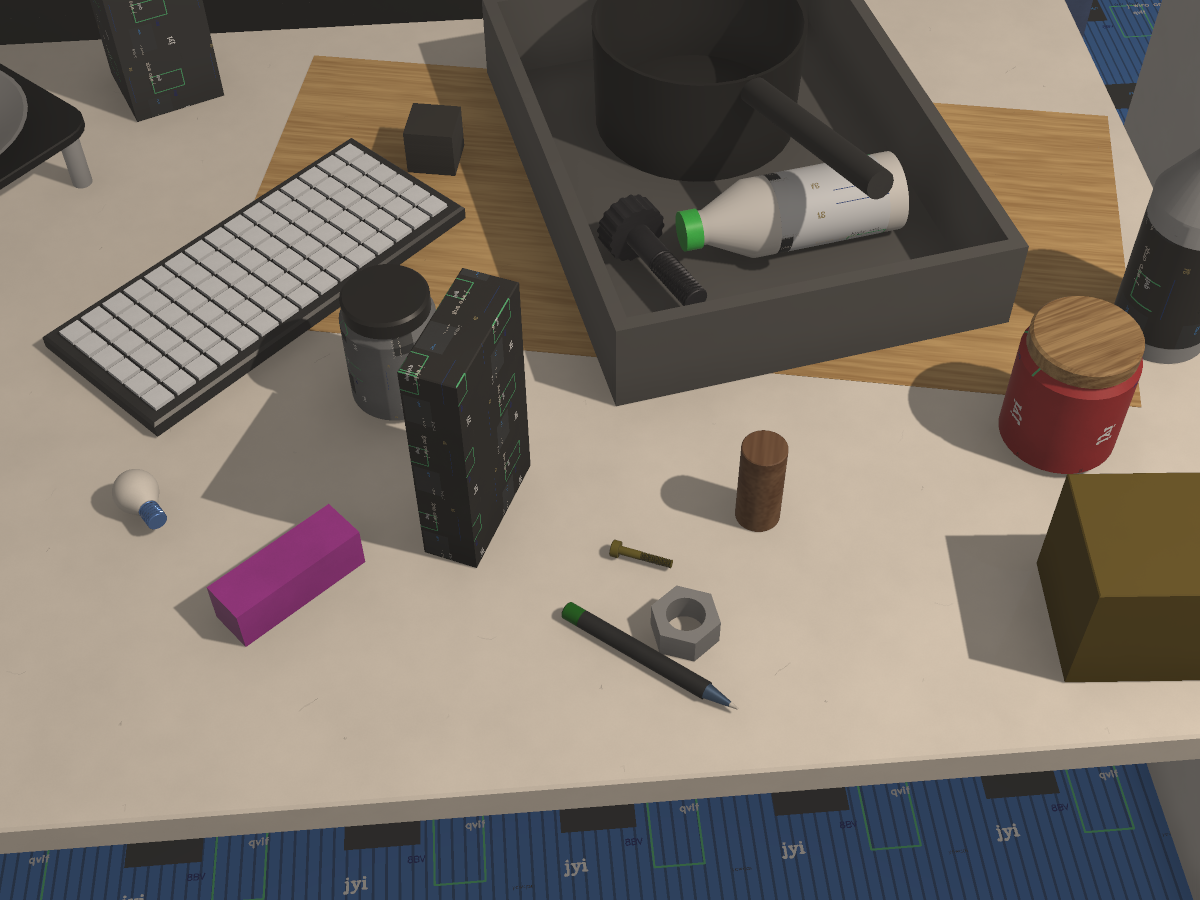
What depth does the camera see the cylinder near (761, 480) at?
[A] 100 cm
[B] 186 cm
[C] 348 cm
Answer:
A
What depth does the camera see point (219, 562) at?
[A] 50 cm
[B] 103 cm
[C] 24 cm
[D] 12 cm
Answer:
B
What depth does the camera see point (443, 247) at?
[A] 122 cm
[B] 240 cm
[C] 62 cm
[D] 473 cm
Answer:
A
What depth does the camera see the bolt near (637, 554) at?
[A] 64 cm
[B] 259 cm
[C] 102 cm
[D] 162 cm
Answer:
C
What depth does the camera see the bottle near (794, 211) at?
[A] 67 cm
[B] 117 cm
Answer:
B
